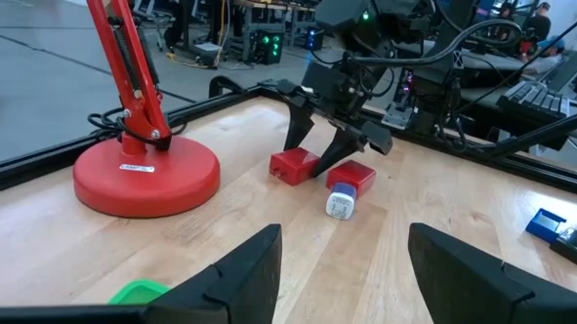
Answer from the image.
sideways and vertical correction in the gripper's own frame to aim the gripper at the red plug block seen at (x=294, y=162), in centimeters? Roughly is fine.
left: 4 centimeters; down: 6 centimeters

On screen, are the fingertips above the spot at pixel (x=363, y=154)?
no

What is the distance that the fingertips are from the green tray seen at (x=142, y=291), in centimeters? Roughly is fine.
roughly 13 centimeters

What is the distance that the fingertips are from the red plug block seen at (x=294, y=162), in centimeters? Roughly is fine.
roughly 30 centimeters

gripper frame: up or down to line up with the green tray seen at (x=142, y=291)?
down

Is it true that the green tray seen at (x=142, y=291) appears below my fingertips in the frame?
yes

